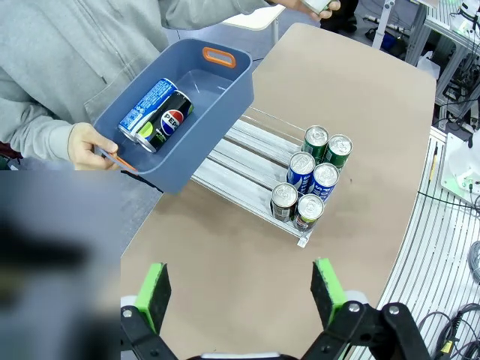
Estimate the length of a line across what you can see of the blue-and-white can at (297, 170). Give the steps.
Actual size ≈ 5.0 cm
Edge pixels: (288, 168), (312, 175)
Apparent size = sqrt((312 - 288)^2 + (175 - 168)^2) = 25 px
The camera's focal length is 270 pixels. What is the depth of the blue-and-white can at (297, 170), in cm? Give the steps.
Distance from the camera = focal length * actual size / apparent size = 270 * 5.0 / 25 = 54.0 cm
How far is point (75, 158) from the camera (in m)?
0.432
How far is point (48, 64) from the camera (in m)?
0.409
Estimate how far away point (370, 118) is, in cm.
71.5
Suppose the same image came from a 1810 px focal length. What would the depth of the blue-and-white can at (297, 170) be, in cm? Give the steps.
Distance from the camera = focal length * actual size / apparent size = 1810 * 5.0 / 25 = 362.0 cm
